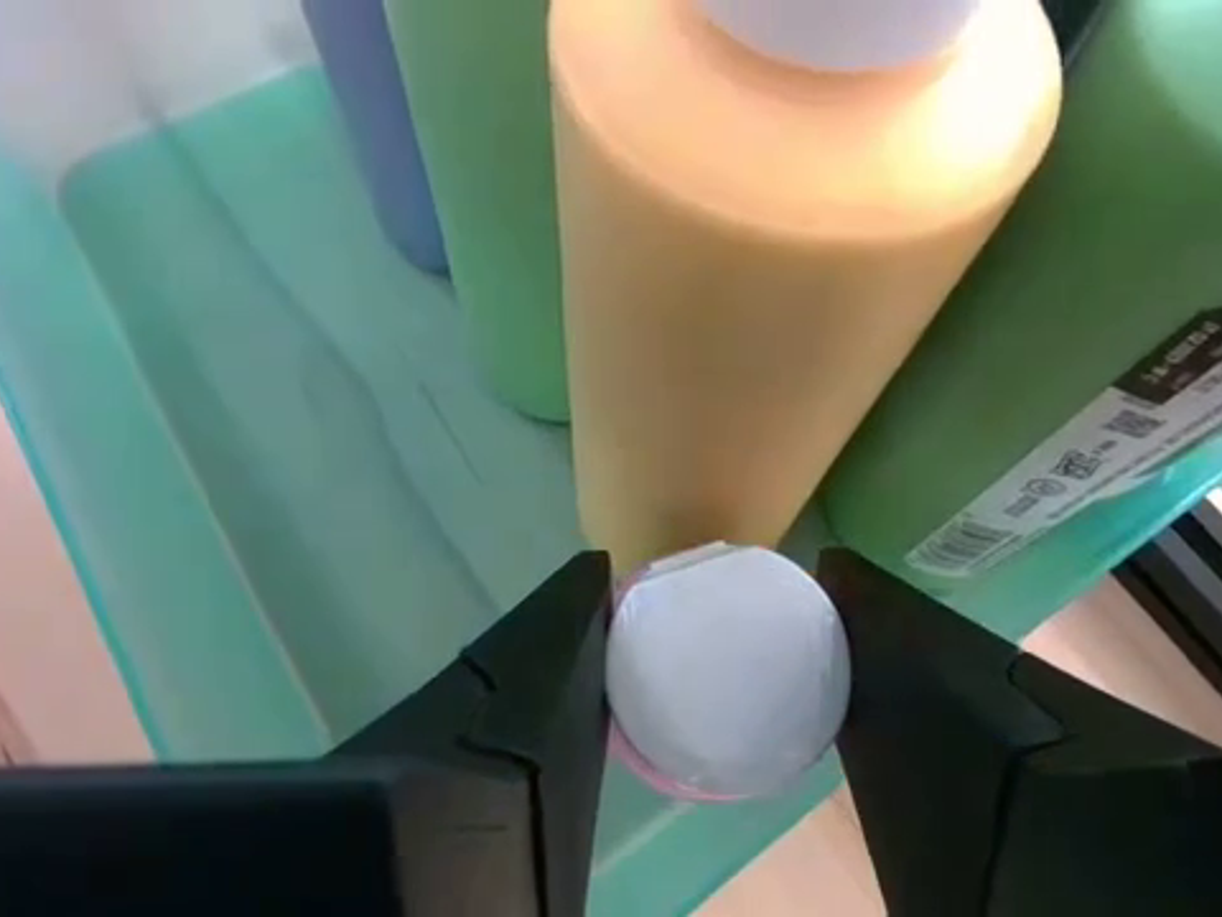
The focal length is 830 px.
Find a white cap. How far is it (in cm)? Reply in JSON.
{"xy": [907, 39], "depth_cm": 6.4}
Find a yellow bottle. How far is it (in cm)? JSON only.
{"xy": [800, 138], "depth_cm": 6.9}
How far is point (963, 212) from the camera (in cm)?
7.2
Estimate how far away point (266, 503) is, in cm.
19.2
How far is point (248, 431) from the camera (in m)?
0.199
